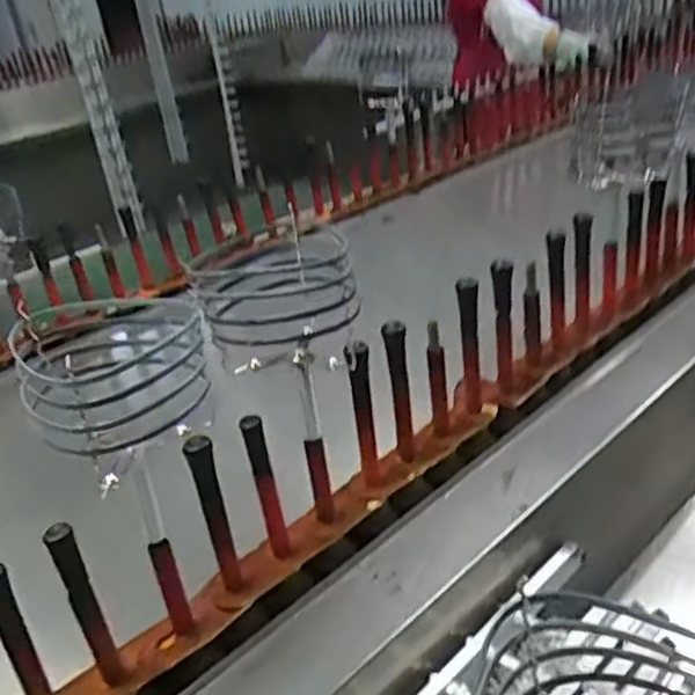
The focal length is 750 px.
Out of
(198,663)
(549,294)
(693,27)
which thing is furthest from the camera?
(693,27)

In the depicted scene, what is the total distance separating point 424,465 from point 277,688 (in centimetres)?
23.7

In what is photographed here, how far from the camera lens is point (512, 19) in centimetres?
215.1

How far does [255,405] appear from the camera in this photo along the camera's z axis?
33.56 inches

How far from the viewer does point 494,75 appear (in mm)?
2336

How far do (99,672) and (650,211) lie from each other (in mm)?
803

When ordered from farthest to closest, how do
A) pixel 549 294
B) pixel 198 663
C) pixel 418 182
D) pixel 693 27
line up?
pixel 693 27 > pixel 418 182 > pixel 549 294 > pixel 198 663

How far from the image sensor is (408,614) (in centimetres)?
61.4

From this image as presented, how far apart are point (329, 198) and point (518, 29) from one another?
1.045 m

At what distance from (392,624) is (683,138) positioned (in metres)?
0.684

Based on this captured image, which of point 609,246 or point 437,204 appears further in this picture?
point 437,204

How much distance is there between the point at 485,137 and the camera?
1870mm

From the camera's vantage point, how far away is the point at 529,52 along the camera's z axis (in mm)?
2212

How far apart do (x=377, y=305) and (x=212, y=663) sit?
1068mm

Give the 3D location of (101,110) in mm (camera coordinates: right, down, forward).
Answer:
(-805, -775, 2436)

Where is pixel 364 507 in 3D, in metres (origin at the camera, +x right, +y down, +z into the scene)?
(0.015, 0.144, 0.669)

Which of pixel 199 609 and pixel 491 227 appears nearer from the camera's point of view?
pixel 199 609

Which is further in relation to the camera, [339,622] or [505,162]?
[505,162]

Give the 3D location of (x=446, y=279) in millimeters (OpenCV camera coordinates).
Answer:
(210, -144, 1582)

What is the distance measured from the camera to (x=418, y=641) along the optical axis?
0.633 m

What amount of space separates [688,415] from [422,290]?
27.34 inches

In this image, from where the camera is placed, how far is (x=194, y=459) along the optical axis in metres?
0.540

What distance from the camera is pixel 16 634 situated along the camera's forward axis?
0.475 meters
